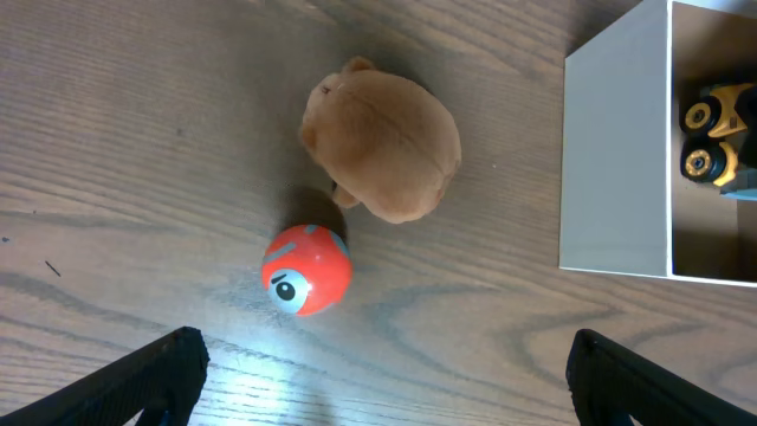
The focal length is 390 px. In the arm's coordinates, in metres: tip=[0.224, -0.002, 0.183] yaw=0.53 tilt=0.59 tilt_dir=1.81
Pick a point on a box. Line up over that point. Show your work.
Box: pixel (651, 225)
Spot straight below the gripper: (334, 292)
Gap right in the picture ~ 0.187 m
Gap up in the picture ~ 0.044 m
Picture right, in the arm's axes = (cos(yaw), sin(yaw)) = (cos(0.53), sin(0.53)) = (0.863, 0.506)
Picture up, in the arm's axes = (-sin(yaw), cos(yaw)) = (-0.506, 0.863)
Move = gap right * picture right + gap up * picture up = 0.187 * (0.863, 0.506) + 0.044 * (-0.506, 0.863) = (0.139, 0.133) m
Target = tip + move = (0.224, -0.002) + (0.139, 0.133) = (0.363, 0.131) m
Length of the move = sqrt(0.139**2 + 0.133**2) = 0.192 m
Lined up already (within 0.02 m)? 0.192 >= 0.02, so no
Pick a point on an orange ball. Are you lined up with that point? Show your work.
Orange ball: pixel (305, 273)
Spot straight below the gripper: (334, 292)
Gap right in the picture ~ -0.018 m
Gap up in the picture ~ 0.012 m
Picture right, in the arm's axes = (cos(yaw), sin(yaw)) = (cos(0.53), sin(0.53)) = (0.863, 0.506)
Picture up, in the arm's axes = (-sin(yaw), cos(yaw)) = (-0.506, 0.863)
Move = gap right * picture right + gap up * picture up = -0.018 * (0.863, 0.506) + 0.012 * (-0.506, 0.863) = (-0.022, 0.001) m
Target = tip + move = (0.224, -0.002) + (-0.022, 0.001) = (0.202, -0.001) m
Length of the move = sqrt((-0.022)**2 + 0.001**2) = 0.022 m
Lined up (within 0.02 m)? 0.022 >= 0.02, so no
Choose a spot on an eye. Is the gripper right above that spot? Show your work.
Eye: pixel (288, 289)
Spot straight below the gripper: (334, 292)
Gap right in the picture ~ -0.028 m
Gap up in the picture ~ 0.003 m
Picture right, in the arm's axes = (cos(yaw), sin(yaw)) = (cos(0.53), sin(0.53)) = (0.863, 0.506)
Picture up, in the arm's axes = (-sin(yaw), cos(yaw)) = (-0.506, 0.863)
Move = gap right * picture right + gap up * picture up = -0.028 * (0.863, 0.506) + 0.003 * (-0.506, 0.863) = (-0.026, -0.012) m
Target = tip + move = (0.224, -0.002) + (-0.026, -0.012) = (0.198, -0.014) m
Length of the move = sqrt((-0.026)**2 + (-0.012)**2) = 0.029 m
Lined up (within 0.02 m)? 0.029 >= 0.02, so no
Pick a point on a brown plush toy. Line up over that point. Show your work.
Brown plush toy: pixel (380, 130)
Spot straight below the gripper: (334, 292)
Gap right in the picture ~ 0.021 m
Gap up in the picture ~ 0.095 m
Picture right, in the arm's axes = (cos(yaw), sin(yaw)) = (cos(0.53), sin(0.53)) = (0.863, 0.506)
Picture up, in the arm's axes = (-sin(yaw), cos(yaw)) = (-0.506, 0.863)
Move = gap right * picture right + gap up * picture up = 0.021 * (0.863, 0.506) + 0.095 * (-0.506, 0.863) = (-0.030, 0.093) m
Target = tip + move = (0.224, -0.002) + (-0.030, 0.093) = (0.194, 0.091) m
Length of the move = sqrt((-0.030)**2 + 0.093**2) = 0.098 m
Lined up already (within 0.02 m)? 0.098 >= 0.02, so no
